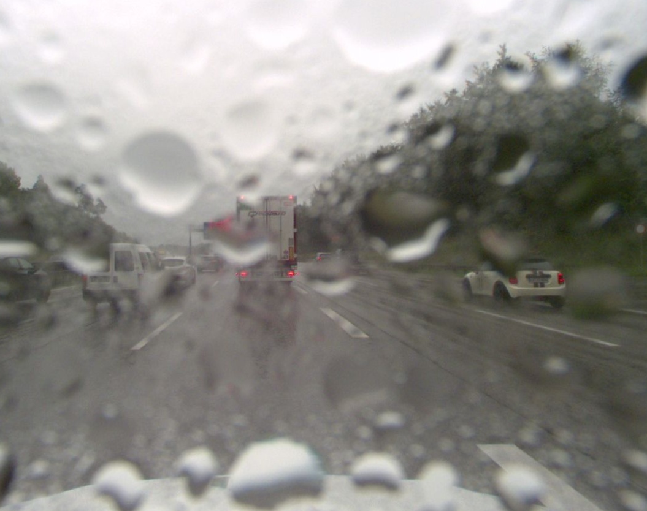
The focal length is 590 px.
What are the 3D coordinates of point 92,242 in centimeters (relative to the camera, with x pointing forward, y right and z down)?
(1591, -651, -34)

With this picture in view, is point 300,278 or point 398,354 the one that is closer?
point 398,354

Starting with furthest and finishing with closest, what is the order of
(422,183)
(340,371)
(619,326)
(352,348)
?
(422,183)
(619,326)
(352,348)
(340,371)

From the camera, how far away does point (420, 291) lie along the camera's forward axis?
2316cm

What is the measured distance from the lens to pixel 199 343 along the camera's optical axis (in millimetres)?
9860

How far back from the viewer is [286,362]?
2517 cm

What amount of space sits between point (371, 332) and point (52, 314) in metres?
9.19

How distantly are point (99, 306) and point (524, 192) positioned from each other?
29.9 meters

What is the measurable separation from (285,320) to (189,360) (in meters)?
17.1

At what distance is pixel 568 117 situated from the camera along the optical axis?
125 ft

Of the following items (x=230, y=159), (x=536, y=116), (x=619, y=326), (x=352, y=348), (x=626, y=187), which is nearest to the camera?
(x=352, y=348)

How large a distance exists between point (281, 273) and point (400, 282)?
16.2 metres

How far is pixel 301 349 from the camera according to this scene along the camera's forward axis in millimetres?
25240

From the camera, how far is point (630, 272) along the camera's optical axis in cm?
3220

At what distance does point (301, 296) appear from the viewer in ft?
83.2

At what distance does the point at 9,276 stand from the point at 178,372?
10.3 metres

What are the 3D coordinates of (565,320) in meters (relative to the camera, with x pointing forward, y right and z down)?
(13.35, 4.98, 1.36)

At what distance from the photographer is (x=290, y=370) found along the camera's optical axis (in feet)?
82.3

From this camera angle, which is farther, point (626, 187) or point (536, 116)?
point (626, 187)

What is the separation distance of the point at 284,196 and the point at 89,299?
11.3 meters

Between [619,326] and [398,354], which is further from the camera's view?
[619,326]

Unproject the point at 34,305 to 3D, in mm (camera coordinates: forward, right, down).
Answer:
(17720, -9165, 1556)

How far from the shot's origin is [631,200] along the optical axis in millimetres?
47342
